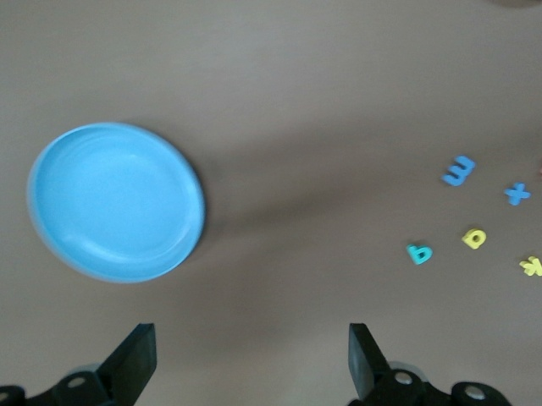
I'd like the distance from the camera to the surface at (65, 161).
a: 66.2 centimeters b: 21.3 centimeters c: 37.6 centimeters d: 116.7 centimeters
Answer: c
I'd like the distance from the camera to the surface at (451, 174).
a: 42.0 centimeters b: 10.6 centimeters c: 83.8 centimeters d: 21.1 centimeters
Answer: a
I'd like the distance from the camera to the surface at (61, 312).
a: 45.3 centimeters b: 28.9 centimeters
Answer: a
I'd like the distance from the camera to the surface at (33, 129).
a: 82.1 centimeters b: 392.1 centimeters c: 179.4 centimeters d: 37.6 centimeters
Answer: d
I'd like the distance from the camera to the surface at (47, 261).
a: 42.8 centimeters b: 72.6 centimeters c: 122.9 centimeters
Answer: a
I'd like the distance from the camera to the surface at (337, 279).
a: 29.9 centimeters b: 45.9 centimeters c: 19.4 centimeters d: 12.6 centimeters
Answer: b
